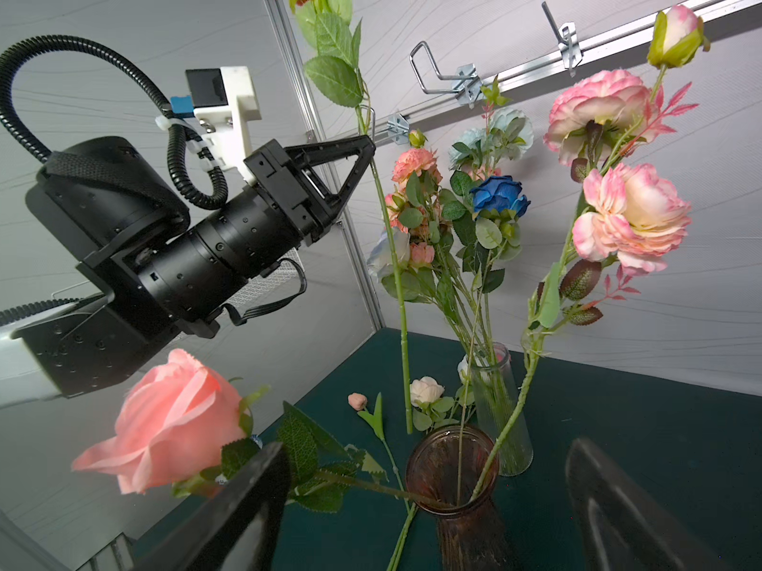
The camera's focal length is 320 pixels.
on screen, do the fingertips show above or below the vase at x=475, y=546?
above
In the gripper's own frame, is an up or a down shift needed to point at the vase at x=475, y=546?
down
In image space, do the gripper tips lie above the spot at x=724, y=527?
yes
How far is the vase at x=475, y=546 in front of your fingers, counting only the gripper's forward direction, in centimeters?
12.3 cm
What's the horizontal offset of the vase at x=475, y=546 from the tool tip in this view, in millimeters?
54 mm to the right
